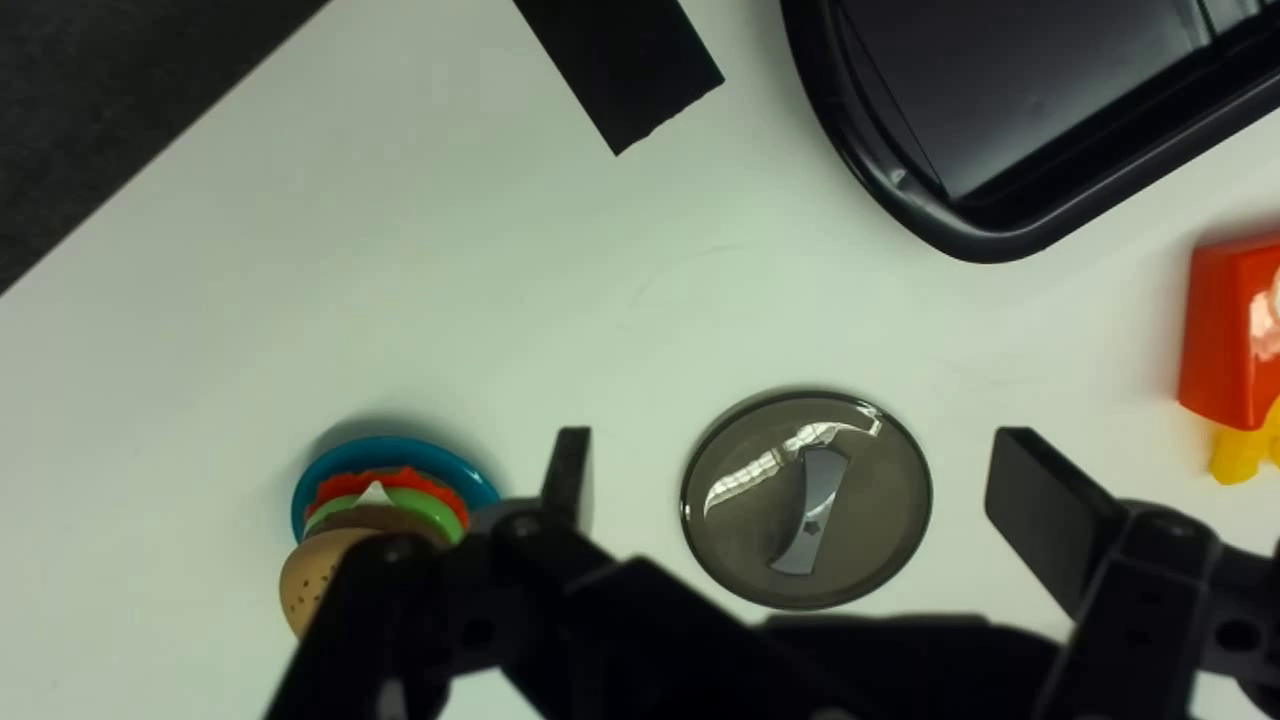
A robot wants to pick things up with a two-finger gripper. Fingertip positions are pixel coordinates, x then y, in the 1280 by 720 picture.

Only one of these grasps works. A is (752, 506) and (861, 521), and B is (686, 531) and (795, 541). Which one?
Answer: A

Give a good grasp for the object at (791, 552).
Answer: [[766, 513], [843, 526]]

